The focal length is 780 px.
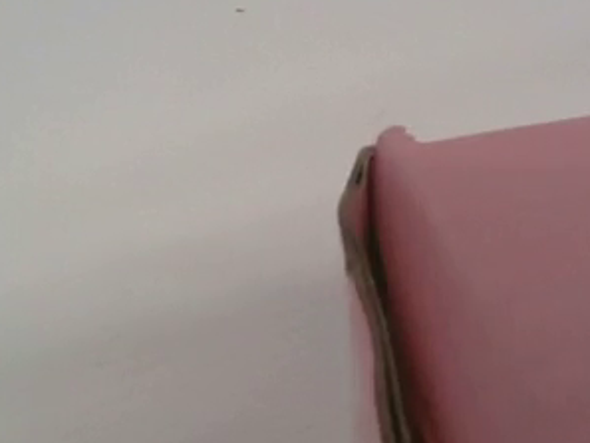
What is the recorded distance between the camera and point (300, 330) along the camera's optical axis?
6.77 inches

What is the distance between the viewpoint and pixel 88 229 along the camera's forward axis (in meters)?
0.198

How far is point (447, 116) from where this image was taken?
218 millimetres

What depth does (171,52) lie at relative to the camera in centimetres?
24.7

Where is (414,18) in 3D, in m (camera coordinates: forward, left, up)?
(0.251, -0.038, 0.064)

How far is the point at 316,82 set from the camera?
233 mm

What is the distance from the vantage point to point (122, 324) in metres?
0.177

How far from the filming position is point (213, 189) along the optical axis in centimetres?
20.4

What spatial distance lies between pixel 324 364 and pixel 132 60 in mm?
126

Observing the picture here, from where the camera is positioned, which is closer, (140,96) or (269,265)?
(269,265)

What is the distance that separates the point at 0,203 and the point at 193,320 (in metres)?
0.067

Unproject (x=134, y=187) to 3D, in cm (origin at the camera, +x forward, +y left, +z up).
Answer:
(20.7, 4.2, 0.9)

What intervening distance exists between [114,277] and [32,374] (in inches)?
1.19

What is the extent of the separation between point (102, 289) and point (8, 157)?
2.30 inches

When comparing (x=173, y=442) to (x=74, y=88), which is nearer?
(x=173, y=442)

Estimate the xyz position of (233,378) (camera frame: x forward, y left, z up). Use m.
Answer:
(0.165, 0.013, -0.034)

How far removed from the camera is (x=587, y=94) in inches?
8.70

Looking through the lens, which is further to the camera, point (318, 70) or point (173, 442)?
point (318, 70)

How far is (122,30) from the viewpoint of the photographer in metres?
0.257

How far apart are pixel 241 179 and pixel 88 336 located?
0.058 metres

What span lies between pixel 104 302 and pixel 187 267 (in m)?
0.021

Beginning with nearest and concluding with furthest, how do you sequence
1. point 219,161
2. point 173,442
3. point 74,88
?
point 173,442 → point 219,161 → point 74,88

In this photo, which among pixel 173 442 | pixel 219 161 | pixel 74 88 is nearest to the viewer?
pixel 173 442
